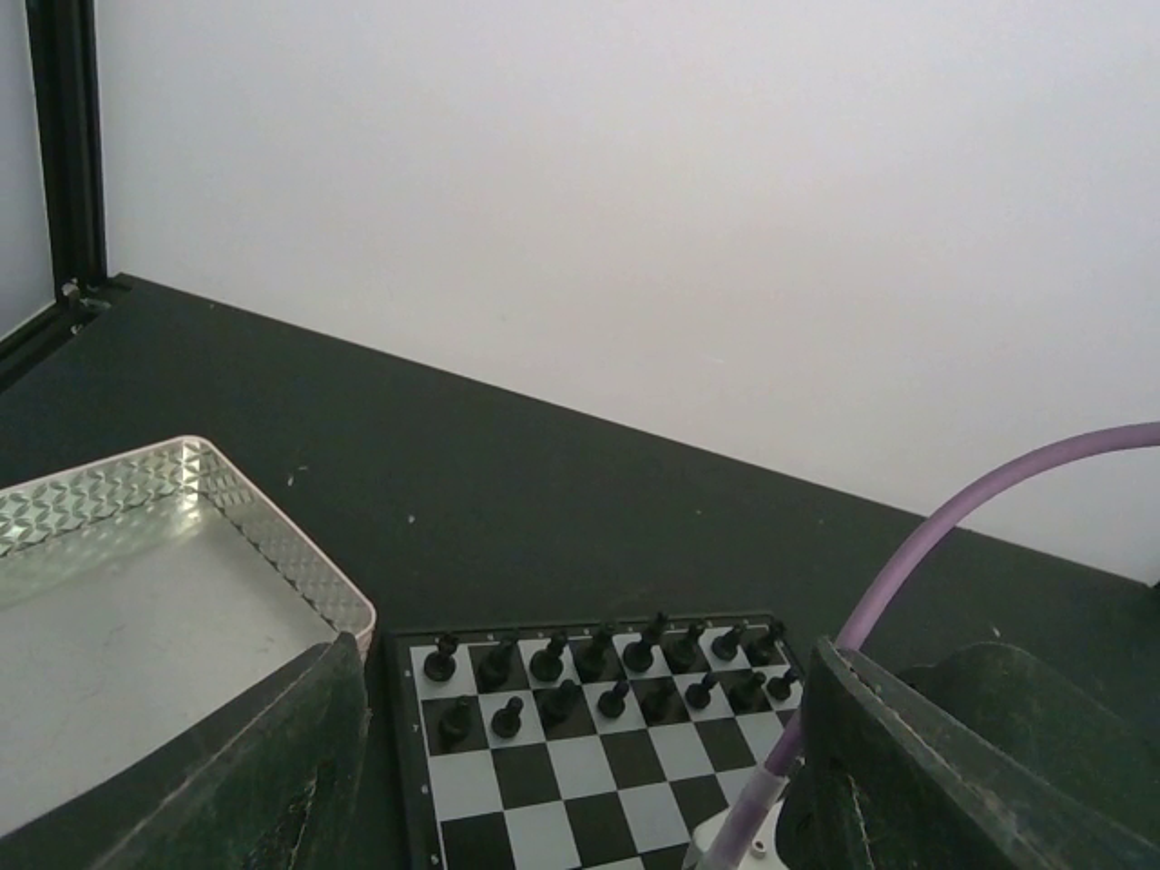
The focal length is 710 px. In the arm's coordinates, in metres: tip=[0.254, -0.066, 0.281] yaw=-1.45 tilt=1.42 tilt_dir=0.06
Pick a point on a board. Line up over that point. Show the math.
Board: at (589, 789)
Where the gripper would land: below the image
Error right in the image ~ 0.098 m
Error up in the image ~ 0.137 m
Image right, in the arm's axes = (cos(yaw), sin(yaw)) = (cos(-1.45), sin(-1.45)) = (0.121, -0.993)
Image up, in the arm's axes = (-sin(yaw), cos(yaw)) = (0.993, 0.121)
Move = error right * image right + error up * image up = 0.098 * (0.121, -0.993) + 0.137 * (0.993, 0.121) = (0.148, -0.081) m
New position = tip + move = (0.254, -0.066) + (0.148, -0.081) = (0.402, -0.147) m
Length of the move = sqrt(0.148**2 + (-0.081)**2) = 0.169 m
Already lined up (within 0.02 m)? 0.169 >= 0.02, so no
